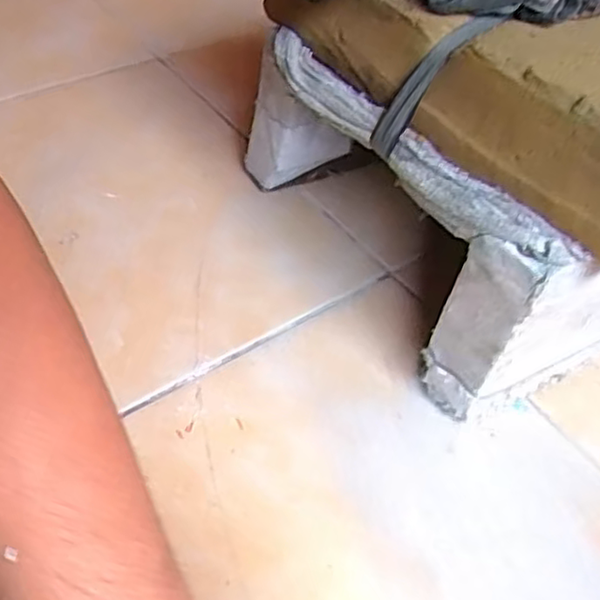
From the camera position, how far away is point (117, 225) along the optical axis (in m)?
0.561

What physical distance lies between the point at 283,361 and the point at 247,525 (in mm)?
128

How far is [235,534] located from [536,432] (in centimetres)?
23.1

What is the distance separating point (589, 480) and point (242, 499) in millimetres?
242

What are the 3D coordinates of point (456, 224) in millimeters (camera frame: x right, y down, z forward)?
(95, -47, 412)

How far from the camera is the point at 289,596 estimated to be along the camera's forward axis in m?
0.394

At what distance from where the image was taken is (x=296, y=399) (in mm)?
478

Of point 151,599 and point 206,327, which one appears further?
point 206,327

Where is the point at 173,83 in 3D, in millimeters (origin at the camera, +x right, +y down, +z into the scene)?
(-151, -260, 747)

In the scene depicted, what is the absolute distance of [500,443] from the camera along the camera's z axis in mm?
487

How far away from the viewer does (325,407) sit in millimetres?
478

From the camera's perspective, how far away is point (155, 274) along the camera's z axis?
53.2cm

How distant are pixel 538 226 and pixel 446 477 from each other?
18.0 cm

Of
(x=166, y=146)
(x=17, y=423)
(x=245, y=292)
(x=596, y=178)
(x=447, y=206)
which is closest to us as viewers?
(x=17, y=423)

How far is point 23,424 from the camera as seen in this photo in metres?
0.186

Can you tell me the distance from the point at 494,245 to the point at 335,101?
0.158m

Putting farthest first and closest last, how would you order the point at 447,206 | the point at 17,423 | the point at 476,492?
the point at 476,492 → the point at 447,206 → the point at 17,423

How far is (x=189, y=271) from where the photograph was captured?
54.0 cm

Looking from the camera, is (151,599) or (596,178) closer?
(151,599)

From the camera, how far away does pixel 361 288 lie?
22.50 inches

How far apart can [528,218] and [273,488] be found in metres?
0.227

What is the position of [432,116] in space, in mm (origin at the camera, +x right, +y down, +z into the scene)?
(87, -123, 436)
